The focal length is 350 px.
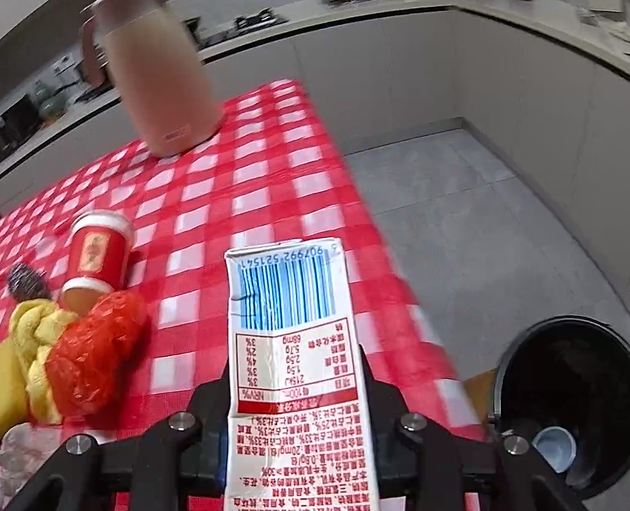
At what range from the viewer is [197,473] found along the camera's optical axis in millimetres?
64

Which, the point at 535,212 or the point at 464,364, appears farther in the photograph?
the point at 535,212

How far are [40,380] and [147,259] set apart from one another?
0.154 meters

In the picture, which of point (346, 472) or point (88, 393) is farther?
point (88, 393)

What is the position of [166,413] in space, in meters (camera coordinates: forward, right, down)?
(0.196, -0.095, 0.103)

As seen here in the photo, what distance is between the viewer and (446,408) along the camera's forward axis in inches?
6.57

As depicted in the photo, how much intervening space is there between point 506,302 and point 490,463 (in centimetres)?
126.2

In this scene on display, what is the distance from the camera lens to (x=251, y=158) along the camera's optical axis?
38.6 centimetres

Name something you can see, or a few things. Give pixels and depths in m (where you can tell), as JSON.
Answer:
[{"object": "red paper cup", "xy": [100, 260], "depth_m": 0.251}, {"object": "red plastic bag", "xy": [98, 356], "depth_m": 0.185}, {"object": "pale blue cup", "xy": [554, 447]}, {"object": "black bin", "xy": [575, 385], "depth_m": 0.397}]

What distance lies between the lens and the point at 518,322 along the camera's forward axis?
1.068 meters

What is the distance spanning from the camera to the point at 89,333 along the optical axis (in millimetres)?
190

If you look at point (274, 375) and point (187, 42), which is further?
point (187, 42)

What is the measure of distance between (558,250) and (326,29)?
55.71 inches

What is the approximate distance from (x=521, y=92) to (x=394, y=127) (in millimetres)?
790

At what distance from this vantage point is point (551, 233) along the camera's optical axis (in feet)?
4.183

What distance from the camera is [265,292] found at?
0.098m

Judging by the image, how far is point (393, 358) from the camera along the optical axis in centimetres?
19.3

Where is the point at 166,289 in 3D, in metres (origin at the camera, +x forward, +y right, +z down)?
(0.274, -0.125, 0.028)
